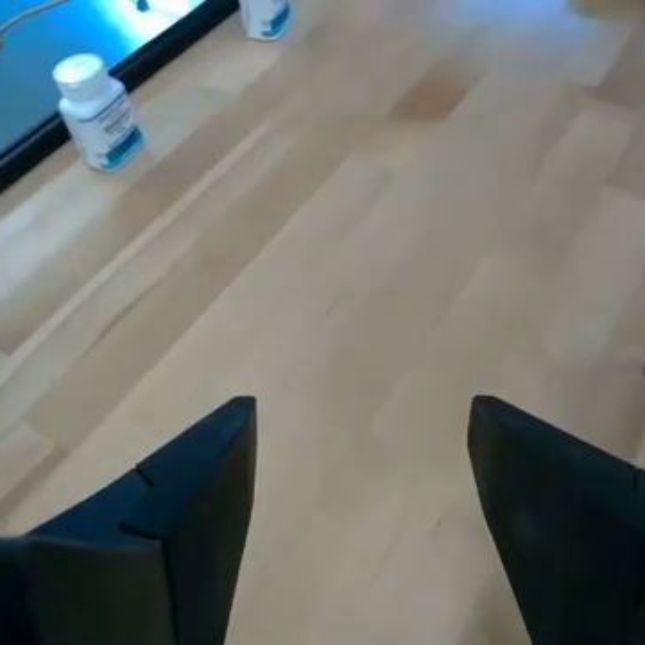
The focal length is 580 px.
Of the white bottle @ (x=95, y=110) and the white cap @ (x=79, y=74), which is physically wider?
white bottle

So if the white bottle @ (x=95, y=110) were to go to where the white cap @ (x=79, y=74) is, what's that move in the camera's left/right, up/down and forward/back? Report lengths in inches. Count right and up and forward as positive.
[-0.3, +0.9, -0.5]

